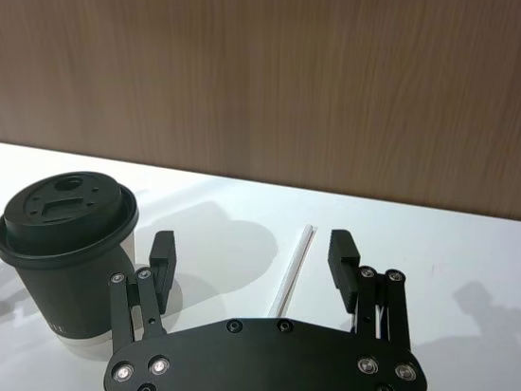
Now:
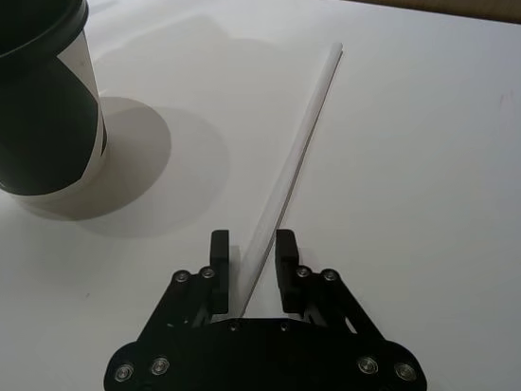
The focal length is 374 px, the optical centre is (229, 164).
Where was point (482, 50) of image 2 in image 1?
[419, 230]
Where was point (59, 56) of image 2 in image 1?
[121, 244]
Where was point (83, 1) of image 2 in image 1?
[136, 208]
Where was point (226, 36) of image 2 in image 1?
[227, 218]
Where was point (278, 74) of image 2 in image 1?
[264, 248]
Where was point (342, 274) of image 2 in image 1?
out of view
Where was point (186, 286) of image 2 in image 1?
out of view
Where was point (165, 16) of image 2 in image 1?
[182, 202]
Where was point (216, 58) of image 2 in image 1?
[219, 235]
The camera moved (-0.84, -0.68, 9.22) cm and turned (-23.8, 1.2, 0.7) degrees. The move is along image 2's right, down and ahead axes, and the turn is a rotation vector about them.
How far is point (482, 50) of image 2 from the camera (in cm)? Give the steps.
In image 1: (419, 230)
Lens distortion: small
Without the rotation = (419, 230) rotated by (23.8, -1.2, -0.7) degrees = (412, 70)
Parallax in x = 412 - 482 = -70 px
Pixels from centre = 412 - 229 = 183 px
Depth = (focal length × move right - pixels from centre × move ahead) / parallax = (374 × (-0.84) - 183 × 9.22) / (-70) = (-314.16 - 1687.26) / (-70) = -2001.42 / (-70) = 28.6 cm
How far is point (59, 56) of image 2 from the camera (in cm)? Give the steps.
In image 1: (121, 244)
Lens distortion: small
Without the rotation = (121, 244) rotated by (23.8, -1.2, -0.7) degrees = (113, 88)
Parallax in x = 113 - 59 = 54 px
Pixels from centre = 113 - 229 = -116 px
Depth = (focal length × move right - pixels from centre × move ahead) / parallax = (374 × (-0.84) - (-116) × 9.22) / 54 = (-314.16 - (-1069.52)) / 54 = 755.36 / 54 = 14.0 cm
